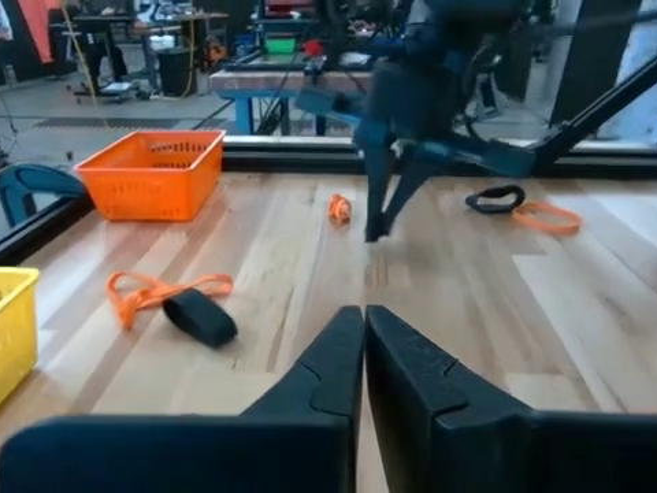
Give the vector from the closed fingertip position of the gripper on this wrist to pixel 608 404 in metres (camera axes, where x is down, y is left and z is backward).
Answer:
(0.063, -0.138, -0.122)

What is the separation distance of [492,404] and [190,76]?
5529 millimetres

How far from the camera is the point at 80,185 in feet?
1.442

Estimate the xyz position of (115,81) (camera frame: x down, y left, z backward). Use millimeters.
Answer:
(-1857, 2397, -4958)

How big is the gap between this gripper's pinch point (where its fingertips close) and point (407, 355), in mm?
33

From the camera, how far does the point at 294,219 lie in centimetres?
43.9

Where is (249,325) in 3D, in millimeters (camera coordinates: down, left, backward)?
(52, 52, -292)

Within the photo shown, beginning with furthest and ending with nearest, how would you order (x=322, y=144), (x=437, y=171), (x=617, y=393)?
(x=322, y=144) > (x=437, y=171) > (x=617, y=393)

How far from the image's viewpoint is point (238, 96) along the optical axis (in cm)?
155.1

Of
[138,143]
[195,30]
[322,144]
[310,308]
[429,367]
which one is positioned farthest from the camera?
[195,30]

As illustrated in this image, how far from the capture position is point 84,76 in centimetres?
509.2

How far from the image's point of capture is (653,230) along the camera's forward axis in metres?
0.418

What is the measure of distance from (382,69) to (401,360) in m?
0.268

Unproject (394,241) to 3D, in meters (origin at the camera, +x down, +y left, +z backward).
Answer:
(-0.004, -0.060, -0.400)

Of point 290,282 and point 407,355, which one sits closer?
point 407,355

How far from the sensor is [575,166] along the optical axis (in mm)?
542

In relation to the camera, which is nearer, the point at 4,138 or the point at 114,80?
the point at 4,138

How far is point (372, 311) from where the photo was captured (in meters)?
0.103

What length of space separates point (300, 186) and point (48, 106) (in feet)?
17.293

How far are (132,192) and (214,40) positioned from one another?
5136mm

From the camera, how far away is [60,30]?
4.914 m

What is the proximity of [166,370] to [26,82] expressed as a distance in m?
5.907

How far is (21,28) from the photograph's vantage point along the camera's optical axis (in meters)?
4.691

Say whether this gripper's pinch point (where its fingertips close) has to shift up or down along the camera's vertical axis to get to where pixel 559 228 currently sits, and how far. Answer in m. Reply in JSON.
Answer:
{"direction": "up", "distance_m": 0.037}

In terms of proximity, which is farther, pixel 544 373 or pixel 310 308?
pixel 310 308

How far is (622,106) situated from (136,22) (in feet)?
17.582

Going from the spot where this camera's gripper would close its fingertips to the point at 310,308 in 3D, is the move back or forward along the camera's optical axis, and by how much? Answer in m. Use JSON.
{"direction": "forward", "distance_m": 0.200}
